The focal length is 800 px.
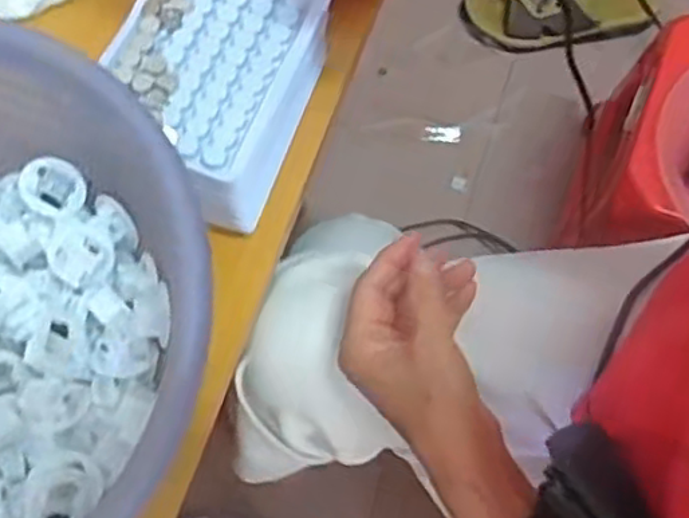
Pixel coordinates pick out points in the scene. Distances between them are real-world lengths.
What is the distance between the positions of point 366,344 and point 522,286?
0.12m

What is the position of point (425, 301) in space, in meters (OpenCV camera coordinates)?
(0.044, 0.022, 0.419)

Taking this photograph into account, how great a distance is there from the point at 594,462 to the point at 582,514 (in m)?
0.03

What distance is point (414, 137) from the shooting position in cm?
105.4

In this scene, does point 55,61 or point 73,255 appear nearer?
point 55,61

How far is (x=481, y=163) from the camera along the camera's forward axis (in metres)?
1.04

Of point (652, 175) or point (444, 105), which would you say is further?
point (444, 105)

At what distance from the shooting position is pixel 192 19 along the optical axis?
445mm

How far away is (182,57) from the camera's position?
0.44m

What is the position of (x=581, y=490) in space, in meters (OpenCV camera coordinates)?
(0.117, 0.114, 0.389)

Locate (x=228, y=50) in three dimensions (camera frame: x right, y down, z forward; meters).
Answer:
(-0.062, -0.114, 0.440)

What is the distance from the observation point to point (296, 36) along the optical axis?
44.5 cm

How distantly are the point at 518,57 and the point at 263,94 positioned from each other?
73.4 cm

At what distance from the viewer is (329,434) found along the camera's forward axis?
48.5 centimetres

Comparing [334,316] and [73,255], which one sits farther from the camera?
[334,316]

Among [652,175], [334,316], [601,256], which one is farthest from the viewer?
[652,175]

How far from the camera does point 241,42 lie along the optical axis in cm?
44.2

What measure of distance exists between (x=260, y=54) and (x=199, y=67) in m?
0.03

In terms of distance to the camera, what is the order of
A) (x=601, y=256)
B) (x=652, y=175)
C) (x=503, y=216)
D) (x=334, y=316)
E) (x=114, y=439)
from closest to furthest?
(x=114, y=439) < (x=334, y=316) < (x=601, y=256) < (x=652, y=175) < (x=503, y=216)

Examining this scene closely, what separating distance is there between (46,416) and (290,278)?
15.9cm

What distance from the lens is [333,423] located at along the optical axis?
18.88 inches

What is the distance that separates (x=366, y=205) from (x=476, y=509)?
67.7 centimetres

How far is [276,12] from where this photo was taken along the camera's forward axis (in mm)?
449
